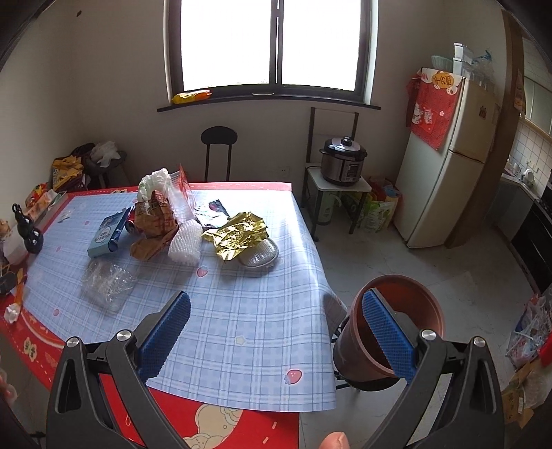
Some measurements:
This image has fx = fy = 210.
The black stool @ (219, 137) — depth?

Around 117.3 cm.

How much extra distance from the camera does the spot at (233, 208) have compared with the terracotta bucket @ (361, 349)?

Around 26.5 cm.

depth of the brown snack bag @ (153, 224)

Around 43.1 cm.

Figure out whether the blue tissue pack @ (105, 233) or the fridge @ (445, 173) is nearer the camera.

The blue tissue pack.

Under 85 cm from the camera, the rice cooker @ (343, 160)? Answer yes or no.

No.

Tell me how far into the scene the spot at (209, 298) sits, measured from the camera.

Around 39.4 cm.

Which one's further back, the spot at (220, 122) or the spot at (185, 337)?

The spot at (220, 122).

